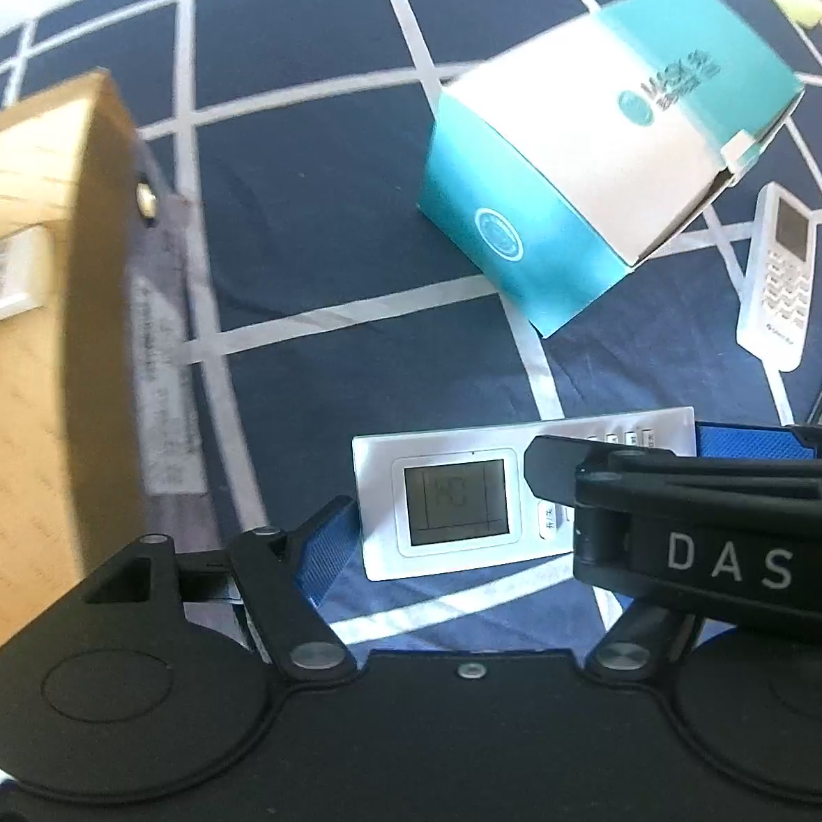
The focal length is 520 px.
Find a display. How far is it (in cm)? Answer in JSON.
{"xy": [451, 500], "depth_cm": 14.8}
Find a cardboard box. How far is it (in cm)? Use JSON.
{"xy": [583, 144], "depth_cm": 18.2}
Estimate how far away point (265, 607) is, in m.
0.072
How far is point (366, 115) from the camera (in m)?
0.280
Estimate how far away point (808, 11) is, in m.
0.399
